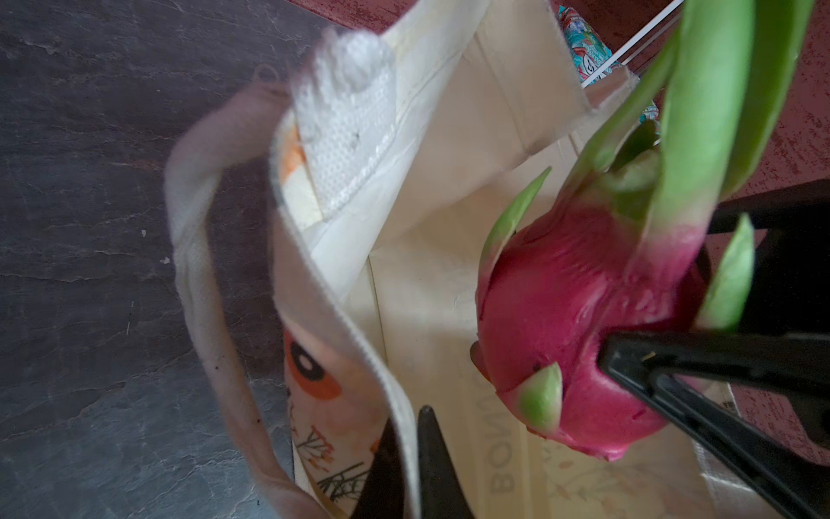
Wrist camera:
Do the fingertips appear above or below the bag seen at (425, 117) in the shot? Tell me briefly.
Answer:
The fingertips appear below the bag seen at (425, 117) in the shot.
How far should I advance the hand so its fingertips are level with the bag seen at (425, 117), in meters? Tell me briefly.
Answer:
0.059 m in the pointing direction.
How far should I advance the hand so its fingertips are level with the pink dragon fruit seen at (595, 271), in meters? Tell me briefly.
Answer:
0.025 m in the pointing direction.
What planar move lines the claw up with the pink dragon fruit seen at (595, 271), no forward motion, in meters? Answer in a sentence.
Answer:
Adjust 0.063 m right and 0.039 m up.
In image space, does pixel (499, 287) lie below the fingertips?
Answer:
No.
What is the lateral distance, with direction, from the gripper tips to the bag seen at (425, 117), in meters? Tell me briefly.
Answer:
About 0.007 m right, I think.
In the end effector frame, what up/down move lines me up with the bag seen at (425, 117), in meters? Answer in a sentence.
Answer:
I'd say 0.082 m up.
